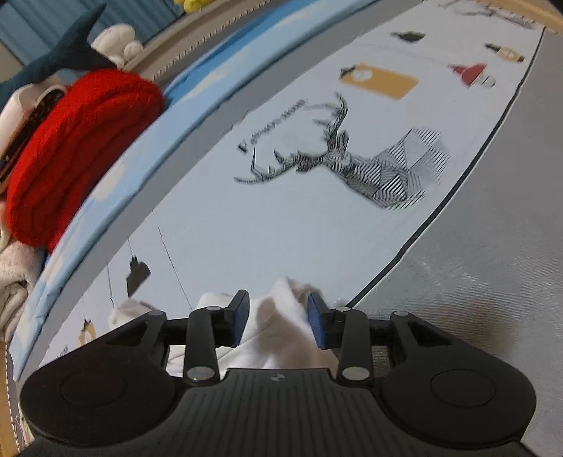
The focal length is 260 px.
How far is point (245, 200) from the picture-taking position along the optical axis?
1.040 ft

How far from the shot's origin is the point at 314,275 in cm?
23.4

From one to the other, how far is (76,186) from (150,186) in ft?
1.078

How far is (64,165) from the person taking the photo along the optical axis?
1.612 feet

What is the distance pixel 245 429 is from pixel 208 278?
259 millimetres

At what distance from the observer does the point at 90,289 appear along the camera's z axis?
40.6 centimetres

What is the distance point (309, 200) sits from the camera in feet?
0.901

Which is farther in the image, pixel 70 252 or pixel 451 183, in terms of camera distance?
pixel 70 252

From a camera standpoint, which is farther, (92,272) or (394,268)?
(92,272)

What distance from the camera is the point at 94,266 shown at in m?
0.435

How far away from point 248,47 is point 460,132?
0.543 meters

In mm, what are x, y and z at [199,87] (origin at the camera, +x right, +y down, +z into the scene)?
(-188, -350, 533)

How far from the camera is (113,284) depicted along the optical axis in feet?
1.227

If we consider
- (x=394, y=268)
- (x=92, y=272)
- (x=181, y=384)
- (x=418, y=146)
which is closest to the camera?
(x=181, y=384)

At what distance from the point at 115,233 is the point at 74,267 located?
177 millimetres

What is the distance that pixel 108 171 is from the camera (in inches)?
22.19

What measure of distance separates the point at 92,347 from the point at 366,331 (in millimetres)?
86

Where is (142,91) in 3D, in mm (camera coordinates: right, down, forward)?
(-352, -374, 541)

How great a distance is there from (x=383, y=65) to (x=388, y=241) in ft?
1.008

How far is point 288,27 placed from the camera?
0.500m

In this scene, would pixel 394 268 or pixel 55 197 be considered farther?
pixel 55 197

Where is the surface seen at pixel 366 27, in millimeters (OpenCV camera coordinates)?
(193, -459, 420)

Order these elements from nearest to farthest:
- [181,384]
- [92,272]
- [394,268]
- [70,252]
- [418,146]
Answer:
[181,384], [394,268], [418,146], [92,272], [70,252]
